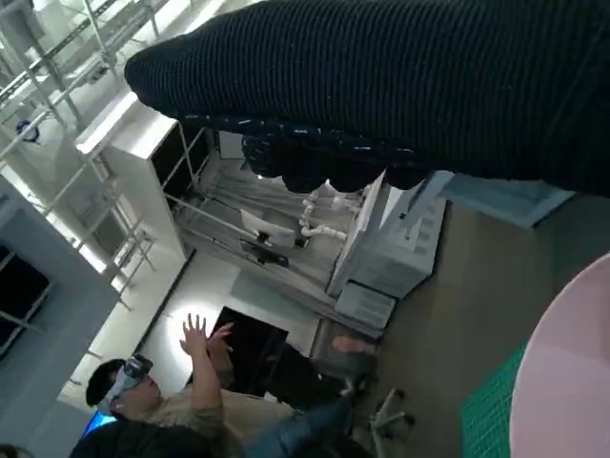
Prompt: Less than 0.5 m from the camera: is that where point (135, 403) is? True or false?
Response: false

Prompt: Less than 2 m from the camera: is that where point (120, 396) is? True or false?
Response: true

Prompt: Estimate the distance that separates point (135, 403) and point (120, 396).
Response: 5.1 cm

